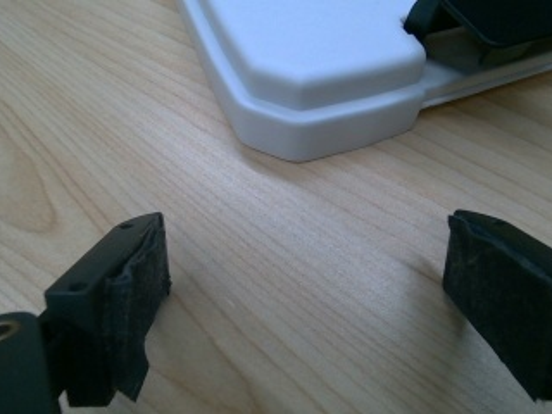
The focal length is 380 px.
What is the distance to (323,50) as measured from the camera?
0.350 ft

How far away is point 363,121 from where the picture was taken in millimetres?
114

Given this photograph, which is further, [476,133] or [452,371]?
[476,133]

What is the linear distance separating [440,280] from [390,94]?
5.6cm

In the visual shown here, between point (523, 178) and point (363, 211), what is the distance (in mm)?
55

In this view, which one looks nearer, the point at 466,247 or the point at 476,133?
the point at 466,247

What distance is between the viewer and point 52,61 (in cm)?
14.7

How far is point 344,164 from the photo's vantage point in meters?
0.122

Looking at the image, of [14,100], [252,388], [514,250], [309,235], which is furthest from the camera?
[14,100]

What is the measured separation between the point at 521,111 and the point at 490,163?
2.9cm

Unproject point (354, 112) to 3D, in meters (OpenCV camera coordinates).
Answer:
(0.023, -0.028, 0.110)

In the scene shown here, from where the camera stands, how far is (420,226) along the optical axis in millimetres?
111

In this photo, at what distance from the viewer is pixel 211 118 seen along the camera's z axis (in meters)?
0.132

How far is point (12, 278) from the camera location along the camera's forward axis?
10.3 centimetres

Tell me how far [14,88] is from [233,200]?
9.8 centimetres

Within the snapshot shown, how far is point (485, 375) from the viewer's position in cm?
9.1

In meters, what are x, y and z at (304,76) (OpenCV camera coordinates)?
(0.008, -0.036, 0.102)
